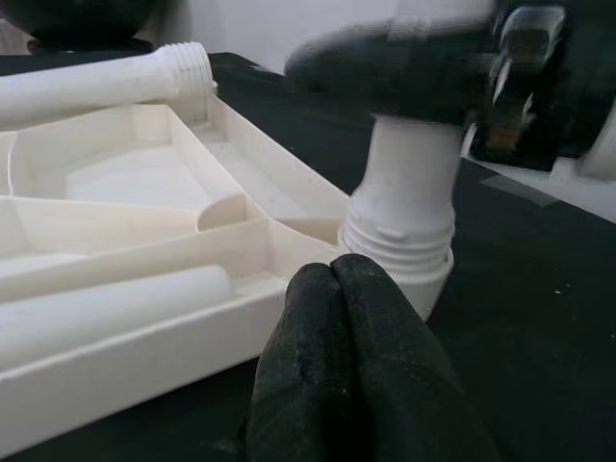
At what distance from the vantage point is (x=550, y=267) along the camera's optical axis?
27.5cm

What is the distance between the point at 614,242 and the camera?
12.33 inches

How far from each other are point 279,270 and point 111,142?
217mm

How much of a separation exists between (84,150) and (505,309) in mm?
336

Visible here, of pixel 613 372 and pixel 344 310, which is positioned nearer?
pixel 344 310

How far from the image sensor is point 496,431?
0.172 meters

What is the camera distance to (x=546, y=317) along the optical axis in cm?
23.3

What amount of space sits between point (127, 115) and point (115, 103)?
14 millimetres

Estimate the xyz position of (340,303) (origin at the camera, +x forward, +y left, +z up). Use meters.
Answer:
(0.074, -0.006, -0.014)

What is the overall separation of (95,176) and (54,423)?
207 millimetres

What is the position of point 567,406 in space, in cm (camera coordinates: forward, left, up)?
(18.6, -12.5, -8.7)

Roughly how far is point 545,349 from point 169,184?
0.913ft

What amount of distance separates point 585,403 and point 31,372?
0.789 ft

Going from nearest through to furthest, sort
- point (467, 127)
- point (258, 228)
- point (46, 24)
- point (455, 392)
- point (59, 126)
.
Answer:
1. point (455, 392)
2. point (467, 127)
3. point (258, 228)
4. point (59, 126)
5. point (46, 24)

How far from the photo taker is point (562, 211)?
346 mm

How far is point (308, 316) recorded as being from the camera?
7.0 cm

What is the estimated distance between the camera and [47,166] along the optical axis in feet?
0.990

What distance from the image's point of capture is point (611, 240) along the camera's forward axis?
315 mm

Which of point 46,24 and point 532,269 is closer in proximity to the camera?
point 532,269

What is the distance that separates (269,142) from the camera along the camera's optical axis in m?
0.319

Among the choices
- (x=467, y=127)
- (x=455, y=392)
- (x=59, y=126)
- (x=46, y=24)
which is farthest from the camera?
(x=46, y=24)

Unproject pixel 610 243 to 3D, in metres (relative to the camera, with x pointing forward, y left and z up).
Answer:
(0.310, -0.244, -0.013)

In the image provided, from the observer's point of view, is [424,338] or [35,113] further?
[35,113]
